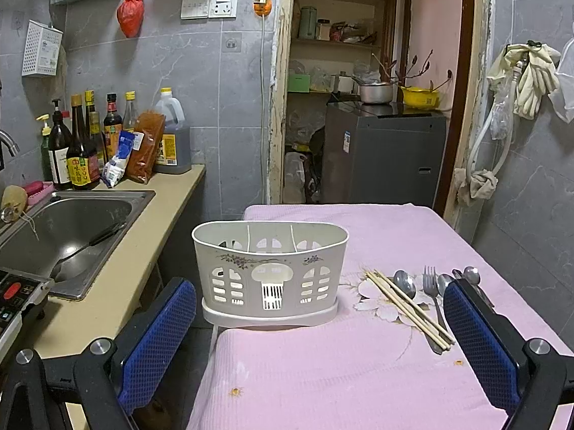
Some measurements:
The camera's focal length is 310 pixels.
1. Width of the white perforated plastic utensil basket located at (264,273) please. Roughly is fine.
17 centimeters
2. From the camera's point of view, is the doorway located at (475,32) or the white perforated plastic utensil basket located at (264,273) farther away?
The doorway
